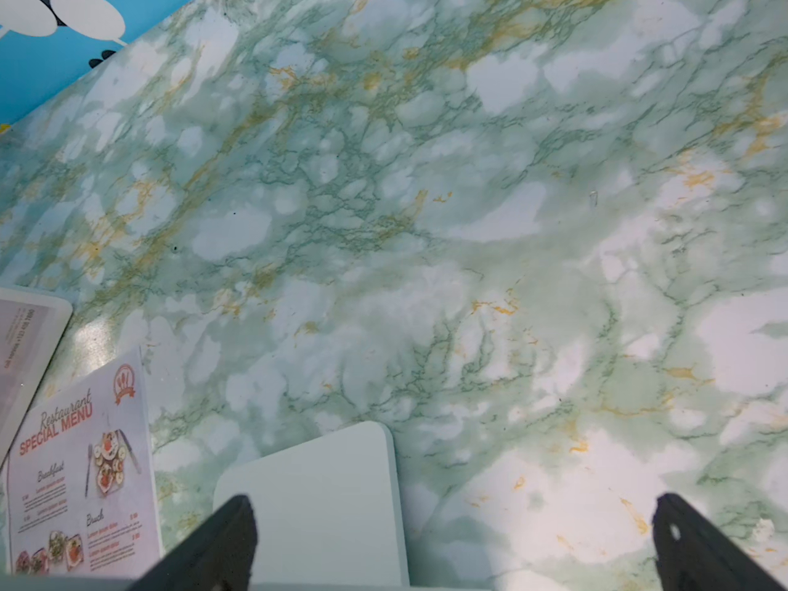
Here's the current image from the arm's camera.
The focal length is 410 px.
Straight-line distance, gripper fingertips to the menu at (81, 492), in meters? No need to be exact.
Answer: 0.41 m
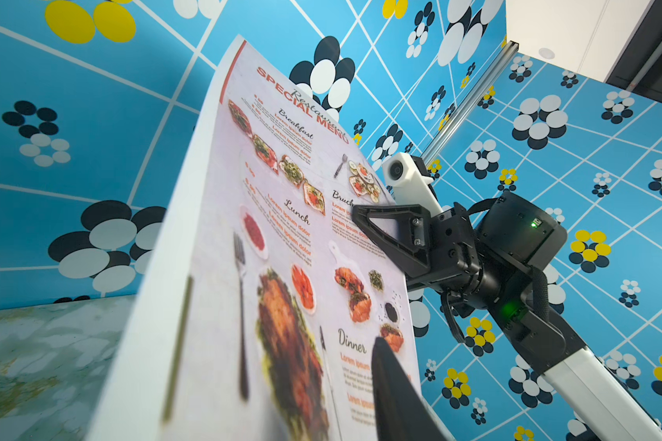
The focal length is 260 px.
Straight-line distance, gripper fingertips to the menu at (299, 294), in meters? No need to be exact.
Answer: 0.06 m
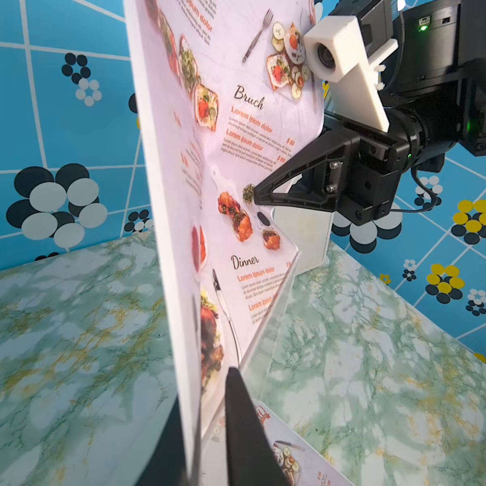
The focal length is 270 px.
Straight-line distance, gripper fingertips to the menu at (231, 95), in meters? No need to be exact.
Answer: 0.16 m
